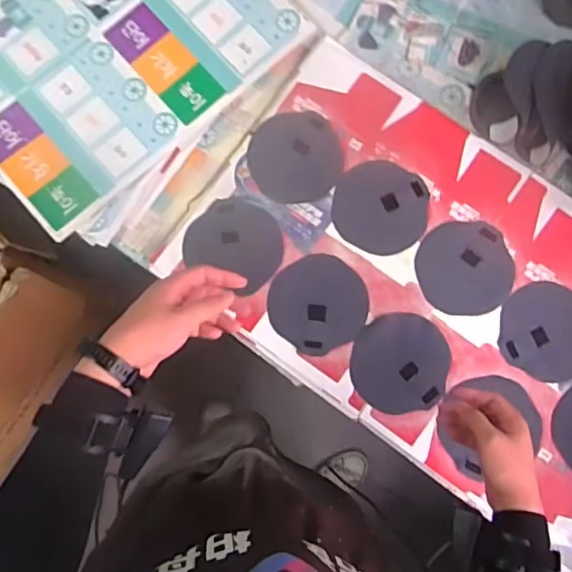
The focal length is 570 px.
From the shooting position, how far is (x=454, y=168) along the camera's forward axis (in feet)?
2.973

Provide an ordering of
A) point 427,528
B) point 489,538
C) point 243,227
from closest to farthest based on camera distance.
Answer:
point 489,538, point 427,528, point 243,227

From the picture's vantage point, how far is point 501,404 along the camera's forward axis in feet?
2.218

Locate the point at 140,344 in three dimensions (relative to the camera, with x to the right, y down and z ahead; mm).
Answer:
(-134, 54, 539)

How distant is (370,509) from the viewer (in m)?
0.857

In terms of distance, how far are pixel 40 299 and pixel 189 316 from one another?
739 mm

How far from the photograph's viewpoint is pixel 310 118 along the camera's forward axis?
0.934 meters

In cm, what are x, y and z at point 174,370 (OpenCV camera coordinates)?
(-31.0, 23.7, 162.5)

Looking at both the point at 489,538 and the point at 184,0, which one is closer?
the point at 489,538

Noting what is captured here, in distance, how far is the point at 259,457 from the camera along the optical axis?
73.4 centimetres

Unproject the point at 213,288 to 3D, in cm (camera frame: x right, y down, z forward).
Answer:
(-7.6, 0.3, 61.6)

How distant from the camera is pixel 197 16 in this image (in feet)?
3.206

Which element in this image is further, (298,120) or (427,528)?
(298,120)

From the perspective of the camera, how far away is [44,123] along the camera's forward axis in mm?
960

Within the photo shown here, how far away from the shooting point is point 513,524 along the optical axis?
1.929 feet

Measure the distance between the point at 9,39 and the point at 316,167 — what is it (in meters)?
0.552

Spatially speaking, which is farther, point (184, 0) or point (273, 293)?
point (184, 0)

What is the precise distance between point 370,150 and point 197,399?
0.986 meters

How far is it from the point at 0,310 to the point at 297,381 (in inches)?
24.43

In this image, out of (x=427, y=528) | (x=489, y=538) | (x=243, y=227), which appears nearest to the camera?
(x=489, y=538)

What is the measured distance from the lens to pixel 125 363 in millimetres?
526

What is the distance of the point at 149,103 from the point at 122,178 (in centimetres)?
13.2

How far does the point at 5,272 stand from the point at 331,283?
636 millimetres
